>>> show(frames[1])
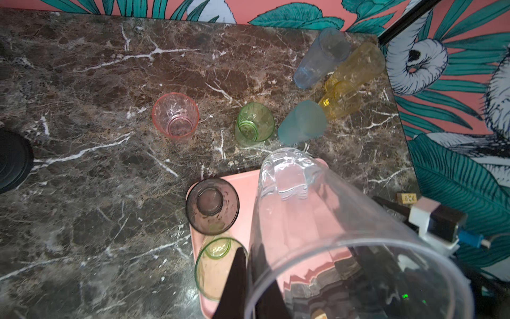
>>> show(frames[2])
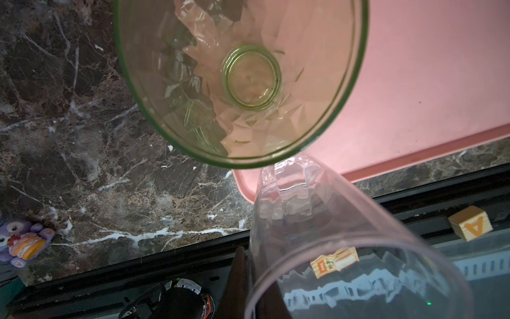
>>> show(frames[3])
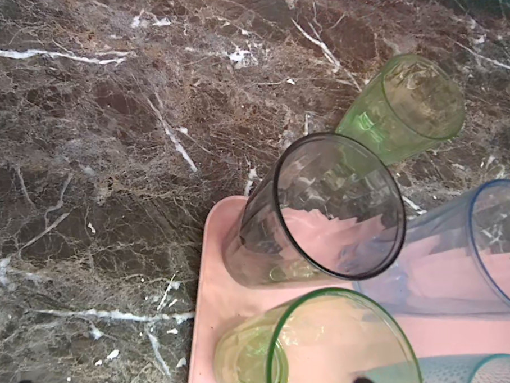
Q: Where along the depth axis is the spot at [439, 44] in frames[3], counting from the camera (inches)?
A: I'd estimate 21.7 inches.
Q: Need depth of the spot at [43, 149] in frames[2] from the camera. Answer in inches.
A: The depth is 8.9 inches.
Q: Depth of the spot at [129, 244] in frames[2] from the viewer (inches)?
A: 10.2 inches from the camera.
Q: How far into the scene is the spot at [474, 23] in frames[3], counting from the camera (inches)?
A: The depth is 23.4 inches.
